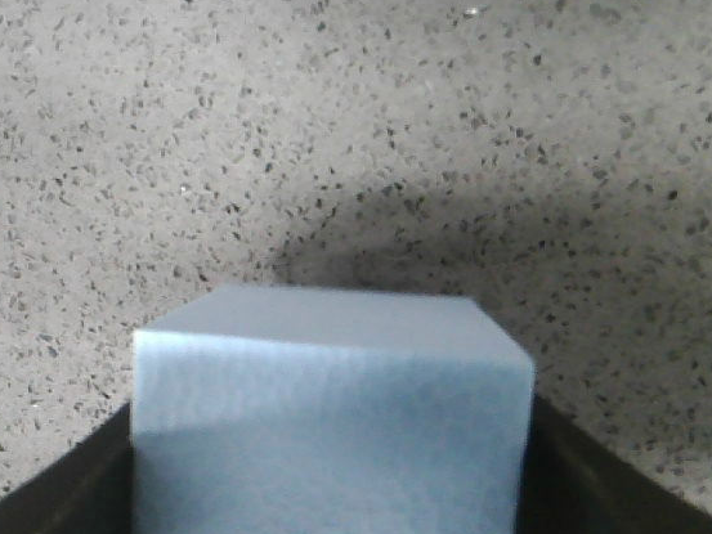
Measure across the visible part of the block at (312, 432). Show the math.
Actual span ~ 5.6 cm
Edge pixels: (131, 432), (528, 432)
Span in the image = 528 - 131 = 397 px
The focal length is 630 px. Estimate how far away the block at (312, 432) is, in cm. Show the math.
Depth = focal length * actual span / span in the image = 630 * 5.6 / 397 = 8.9 cm
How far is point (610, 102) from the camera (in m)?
0.155
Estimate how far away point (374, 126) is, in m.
0.165
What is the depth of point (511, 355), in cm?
8.7
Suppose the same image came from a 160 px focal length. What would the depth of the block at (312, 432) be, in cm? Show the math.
Depth = focal length * actual span / span in the image = 160 * 5.6 / 397 = 2.3 cm
